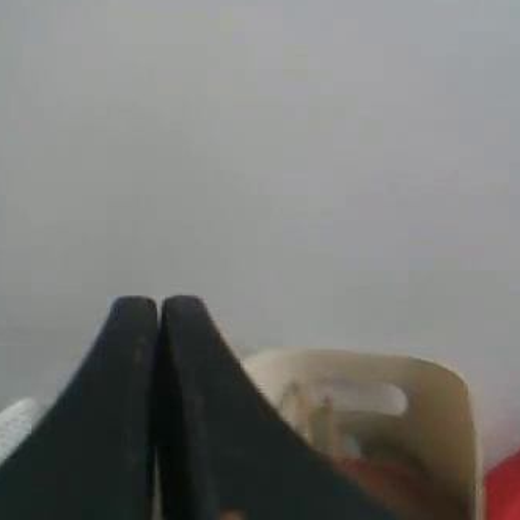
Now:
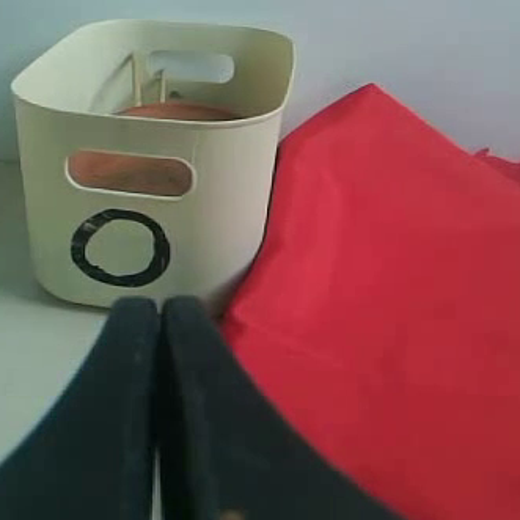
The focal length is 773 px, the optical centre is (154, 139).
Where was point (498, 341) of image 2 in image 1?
out of view
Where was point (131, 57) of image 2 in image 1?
[294, 386]
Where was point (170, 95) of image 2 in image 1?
[340, 427]
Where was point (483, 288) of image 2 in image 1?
out of view
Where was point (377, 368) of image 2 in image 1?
out of view
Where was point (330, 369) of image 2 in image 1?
out of view
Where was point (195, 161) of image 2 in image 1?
out of view
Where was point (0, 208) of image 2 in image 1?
out of view
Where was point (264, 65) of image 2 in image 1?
[441, 403]
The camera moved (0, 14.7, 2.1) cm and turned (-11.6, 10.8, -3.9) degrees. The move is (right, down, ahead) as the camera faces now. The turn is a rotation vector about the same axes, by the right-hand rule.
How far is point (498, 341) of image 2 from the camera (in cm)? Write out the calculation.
Match in image 1: out of view, so can't triangulate
Depth: about 46.9 cm
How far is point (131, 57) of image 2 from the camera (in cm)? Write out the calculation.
Match in image 1: (294, 386)
Lens distortion: small
Corrected for the turn = (294, 386) rotated by (11.6, -10.8, 3.9) degrees = (133, 223)
Shift in y = 223 - 57 = 166 px
Pixels from centre = 223 - 139 = 84 px
Depth = (focal length * move down - pixels from centre * move ahead) / shift = (773 * 14.7 - 84 * 2.1) / 166 = (11363.1 - 176.4) / 166 = 11186.7 / 166 = 67.4 cm
